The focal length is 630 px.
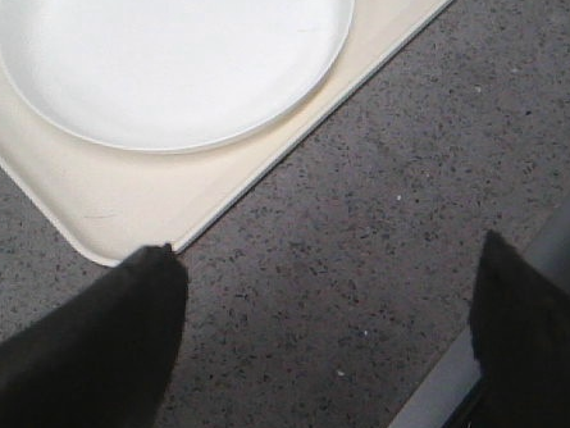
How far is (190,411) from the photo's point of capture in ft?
0.880

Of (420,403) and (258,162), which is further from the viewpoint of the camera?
(258,162)

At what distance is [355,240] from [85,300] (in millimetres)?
204

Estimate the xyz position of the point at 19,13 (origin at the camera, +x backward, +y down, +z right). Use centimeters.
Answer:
(-33.4, -10.6, -13.9)

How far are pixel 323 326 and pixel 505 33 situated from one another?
184mm

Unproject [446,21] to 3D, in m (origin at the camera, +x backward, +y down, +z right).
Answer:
(-0.331, -0.105, 0.088)

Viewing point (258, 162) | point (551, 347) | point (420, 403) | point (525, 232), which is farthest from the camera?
point (258, 162)

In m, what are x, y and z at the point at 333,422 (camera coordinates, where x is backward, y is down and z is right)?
(-0.262, 0.083, 0.020)

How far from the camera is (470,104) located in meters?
0.311

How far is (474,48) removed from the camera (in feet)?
1.061

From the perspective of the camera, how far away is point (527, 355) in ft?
0.311

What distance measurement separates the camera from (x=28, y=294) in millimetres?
292

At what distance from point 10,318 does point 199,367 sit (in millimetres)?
86

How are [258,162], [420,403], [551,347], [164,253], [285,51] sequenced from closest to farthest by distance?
[551,347]
[164,253]
[420,403]
[258,162]
[285,51]

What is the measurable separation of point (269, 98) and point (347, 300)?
10.8 centimetres

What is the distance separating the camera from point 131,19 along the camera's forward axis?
0.342 meters

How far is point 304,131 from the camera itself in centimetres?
30.4

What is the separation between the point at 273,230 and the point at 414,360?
0.084 metres

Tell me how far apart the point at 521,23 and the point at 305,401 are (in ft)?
0.735

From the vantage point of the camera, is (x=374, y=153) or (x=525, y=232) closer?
(x=525, y=232)

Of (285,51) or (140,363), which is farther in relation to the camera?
(285,51)

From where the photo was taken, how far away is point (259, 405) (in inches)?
10.51

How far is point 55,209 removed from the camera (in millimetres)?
301
